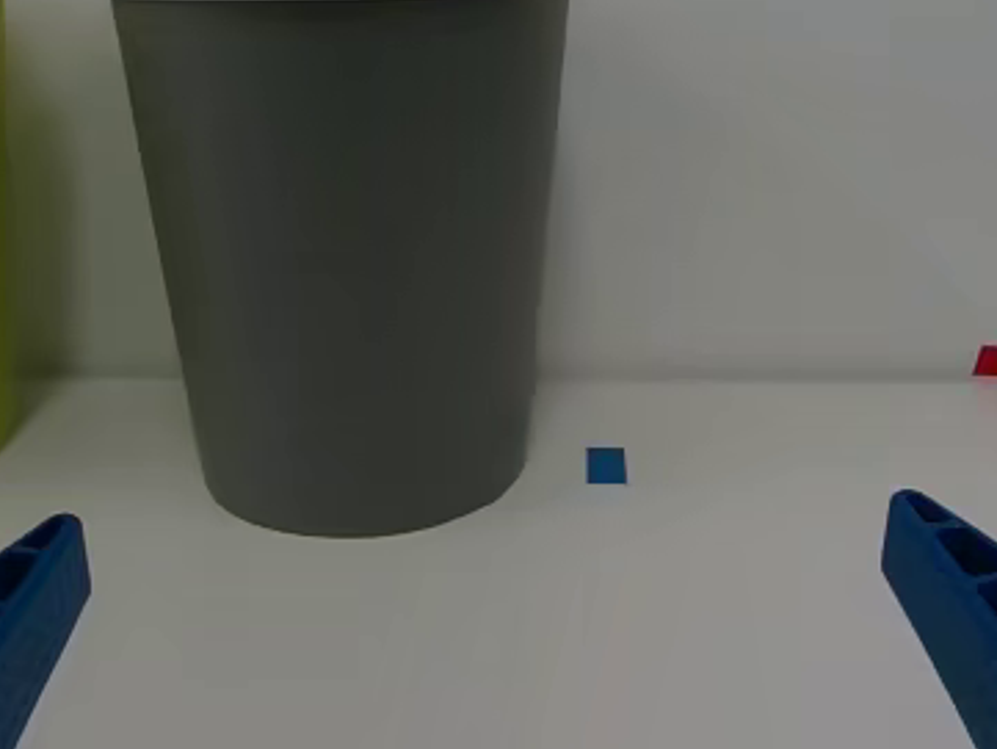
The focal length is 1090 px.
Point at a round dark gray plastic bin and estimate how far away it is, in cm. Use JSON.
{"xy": [352, 233], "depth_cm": 41.1}
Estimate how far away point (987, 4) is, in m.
0.559
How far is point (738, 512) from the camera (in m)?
0.474
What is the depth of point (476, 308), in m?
0.445
